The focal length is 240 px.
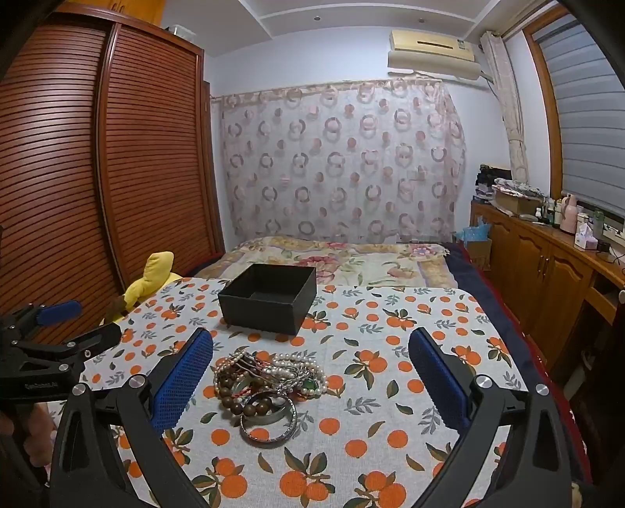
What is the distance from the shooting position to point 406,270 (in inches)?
45.54

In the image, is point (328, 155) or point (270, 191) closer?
point (328, 155)

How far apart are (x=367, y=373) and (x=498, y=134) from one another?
2542 millimetres

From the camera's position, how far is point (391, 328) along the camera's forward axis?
347 mm

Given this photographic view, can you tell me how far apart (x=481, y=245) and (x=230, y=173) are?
237.3 centimetres

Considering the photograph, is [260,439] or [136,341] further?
[136,341]

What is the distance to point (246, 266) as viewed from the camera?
48.77 inches

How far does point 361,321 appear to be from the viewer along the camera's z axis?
37.1cm

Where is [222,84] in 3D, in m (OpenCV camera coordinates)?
(-0.935, -1.883, 1.896)

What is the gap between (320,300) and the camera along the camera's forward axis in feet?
1.431

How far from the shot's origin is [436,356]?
8.2 centimetres

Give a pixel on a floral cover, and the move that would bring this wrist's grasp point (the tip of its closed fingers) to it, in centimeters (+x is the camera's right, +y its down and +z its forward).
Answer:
(352,258), offset (23.1, -6.6, 122.5)

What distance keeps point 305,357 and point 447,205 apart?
2.148 m

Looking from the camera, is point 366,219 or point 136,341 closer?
point 136,341

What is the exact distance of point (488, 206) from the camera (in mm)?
1581

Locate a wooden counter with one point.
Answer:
(547,250)

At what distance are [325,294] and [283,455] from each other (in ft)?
1.020

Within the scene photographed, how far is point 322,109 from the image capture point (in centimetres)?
186.1

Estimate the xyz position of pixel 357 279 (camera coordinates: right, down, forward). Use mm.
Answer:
(217, 73, 1122)
